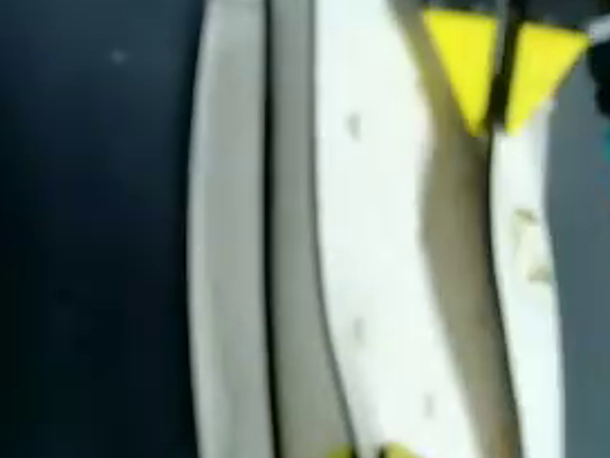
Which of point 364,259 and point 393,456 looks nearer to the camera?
point 393,456

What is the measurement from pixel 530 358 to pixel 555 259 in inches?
6.73

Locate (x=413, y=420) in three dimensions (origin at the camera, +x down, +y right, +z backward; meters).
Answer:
(0.054, 0.030, -0.123)

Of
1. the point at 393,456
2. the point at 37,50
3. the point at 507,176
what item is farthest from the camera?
the point at 507,176

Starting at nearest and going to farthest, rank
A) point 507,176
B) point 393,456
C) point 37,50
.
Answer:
point 393,456 → point 37,50 → point 507,176

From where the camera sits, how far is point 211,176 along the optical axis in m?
0.142

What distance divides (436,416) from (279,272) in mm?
64

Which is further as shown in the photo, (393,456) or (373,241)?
(373,241)

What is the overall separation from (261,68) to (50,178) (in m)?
0.081

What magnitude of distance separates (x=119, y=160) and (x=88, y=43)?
0.039m

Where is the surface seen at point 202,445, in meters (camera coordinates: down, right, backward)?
(0.060, -0.030, -0.123)

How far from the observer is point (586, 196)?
1.137 ft

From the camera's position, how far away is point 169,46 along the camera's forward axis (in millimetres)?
144

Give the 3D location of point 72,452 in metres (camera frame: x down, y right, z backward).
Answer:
(0.056, -0.062, -0.104)

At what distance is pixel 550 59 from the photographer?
127 millimetres

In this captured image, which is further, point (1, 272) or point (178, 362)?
point (178, 362)

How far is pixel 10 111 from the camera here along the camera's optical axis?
4.36 inches

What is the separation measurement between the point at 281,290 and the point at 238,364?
0.025 meters

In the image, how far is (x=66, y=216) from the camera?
0.384 feet

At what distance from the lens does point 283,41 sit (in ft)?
0.536

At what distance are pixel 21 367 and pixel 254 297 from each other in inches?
2.76

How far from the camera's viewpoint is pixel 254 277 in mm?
141

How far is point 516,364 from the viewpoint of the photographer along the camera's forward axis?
13.2 cm
